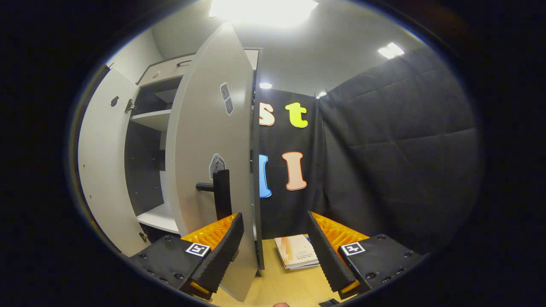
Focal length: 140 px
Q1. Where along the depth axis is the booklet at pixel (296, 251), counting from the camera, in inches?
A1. 21.4 inches

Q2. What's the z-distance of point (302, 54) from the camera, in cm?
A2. 113.2 centimetres

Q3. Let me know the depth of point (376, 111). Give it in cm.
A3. 60.9 centimetres

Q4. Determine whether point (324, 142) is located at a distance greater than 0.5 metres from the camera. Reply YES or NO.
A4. YES

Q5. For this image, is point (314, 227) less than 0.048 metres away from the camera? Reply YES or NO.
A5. NO

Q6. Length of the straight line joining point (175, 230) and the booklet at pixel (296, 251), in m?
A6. 0.585 metres

